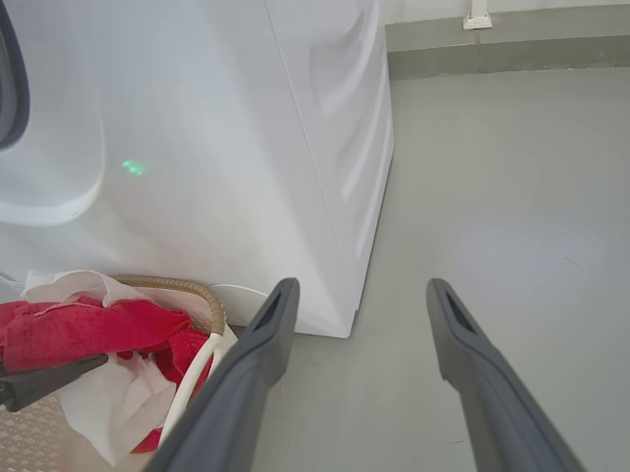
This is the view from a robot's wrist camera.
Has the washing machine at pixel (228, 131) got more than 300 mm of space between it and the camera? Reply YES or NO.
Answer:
NO.
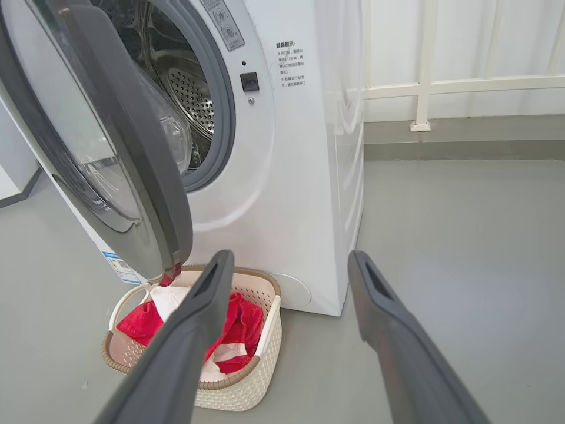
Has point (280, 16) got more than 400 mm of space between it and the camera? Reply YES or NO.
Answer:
NO.
